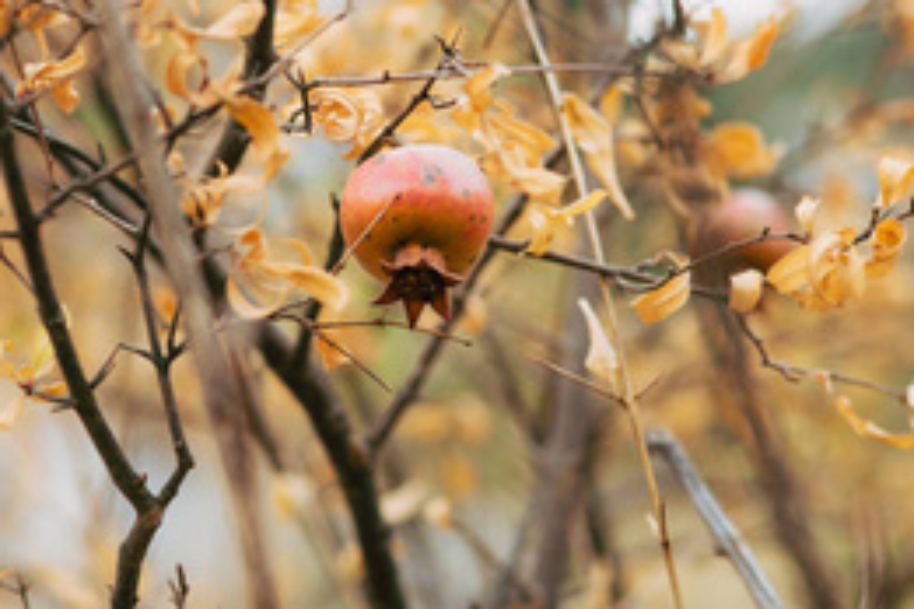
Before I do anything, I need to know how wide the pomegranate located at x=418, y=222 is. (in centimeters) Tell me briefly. My estimate is 5.7 centimeters.
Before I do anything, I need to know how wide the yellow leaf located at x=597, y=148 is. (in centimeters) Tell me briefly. My estimate is 1.5 centimeters.
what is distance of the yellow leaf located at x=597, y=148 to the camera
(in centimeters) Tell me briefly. 85.1 centimeters.
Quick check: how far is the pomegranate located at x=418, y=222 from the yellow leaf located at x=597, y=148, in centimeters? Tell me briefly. It's about 11.3 centimeters.
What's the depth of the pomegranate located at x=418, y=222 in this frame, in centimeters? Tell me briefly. Approximately 77.0 centimeters.
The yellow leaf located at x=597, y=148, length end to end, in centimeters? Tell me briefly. I'd guess 5.6 centimeters.
